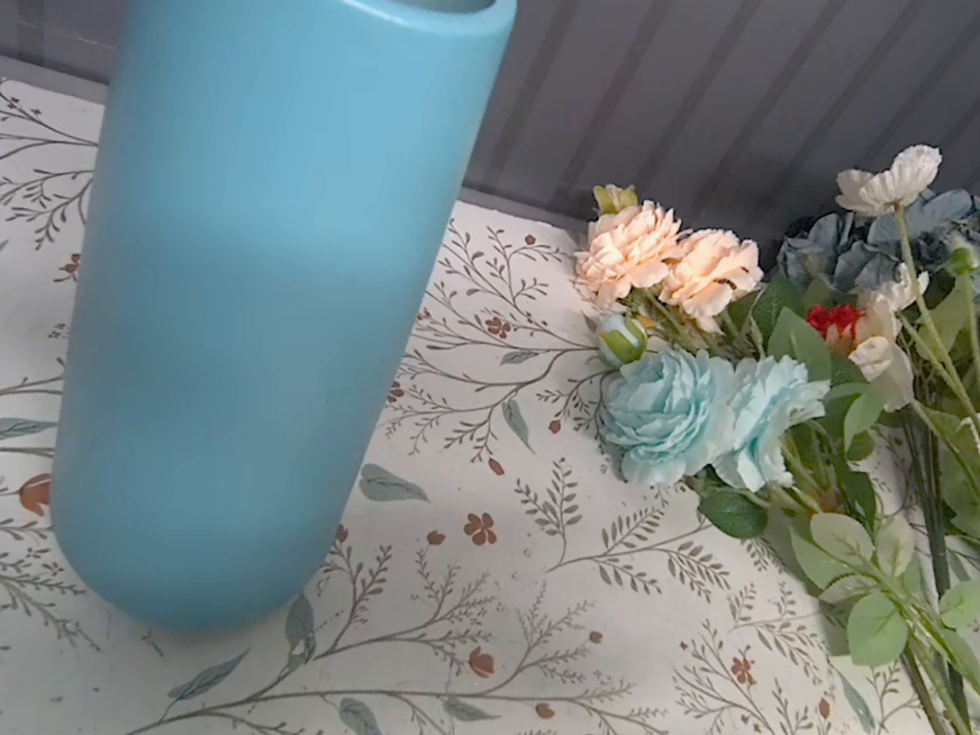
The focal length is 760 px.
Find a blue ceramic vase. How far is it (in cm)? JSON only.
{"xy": [323, 1], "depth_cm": 12.9}
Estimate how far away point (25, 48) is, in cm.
42.4
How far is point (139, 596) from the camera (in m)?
0.244
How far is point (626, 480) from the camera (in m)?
0.410
